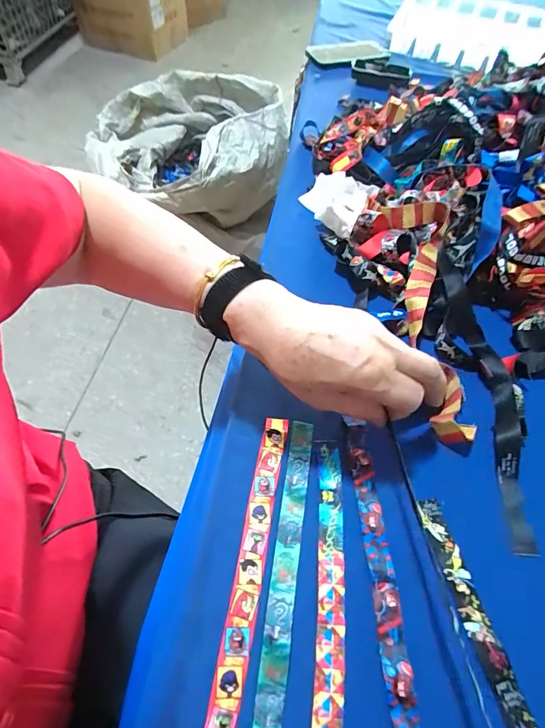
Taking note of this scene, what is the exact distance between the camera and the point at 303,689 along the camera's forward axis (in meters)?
0.26

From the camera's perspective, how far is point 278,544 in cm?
30.7

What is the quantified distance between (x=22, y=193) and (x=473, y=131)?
20.53 inches

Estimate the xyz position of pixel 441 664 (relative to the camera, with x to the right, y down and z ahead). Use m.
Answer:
(0.122, 0.217, 0.281)

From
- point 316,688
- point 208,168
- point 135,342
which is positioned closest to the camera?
point 316,688

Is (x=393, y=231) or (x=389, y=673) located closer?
(x=389, y=673)

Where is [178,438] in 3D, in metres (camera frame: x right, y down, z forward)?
(-0.270, 0.213, 1.115)

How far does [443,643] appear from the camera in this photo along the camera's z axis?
286 millimetres

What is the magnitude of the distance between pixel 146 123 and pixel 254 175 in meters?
0.68

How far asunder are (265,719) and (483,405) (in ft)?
1.01

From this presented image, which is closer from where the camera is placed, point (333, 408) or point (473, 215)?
point (333, 408)

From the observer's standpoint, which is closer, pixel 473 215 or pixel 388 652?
pixel 388 652

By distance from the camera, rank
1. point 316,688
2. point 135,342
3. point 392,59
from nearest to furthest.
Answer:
point 316,688 → point 392,59 → point 135,342

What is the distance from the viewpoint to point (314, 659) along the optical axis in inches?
10.62

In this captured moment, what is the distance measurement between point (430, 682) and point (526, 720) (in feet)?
0.20

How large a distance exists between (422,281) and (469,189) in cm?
12.6

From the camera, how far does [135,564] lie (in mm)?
358

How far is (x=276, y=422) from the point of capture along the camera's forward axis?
363 millimetres

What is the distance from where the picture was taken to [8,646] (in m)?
0.20

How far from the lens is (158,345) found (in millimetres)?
1276

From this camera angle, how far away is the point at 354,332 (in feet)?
0.92

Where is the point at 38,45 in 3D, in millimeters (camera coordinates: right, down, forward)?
(-1242, -1691, 2068)

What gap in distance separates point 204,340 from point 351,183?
878 millimetres
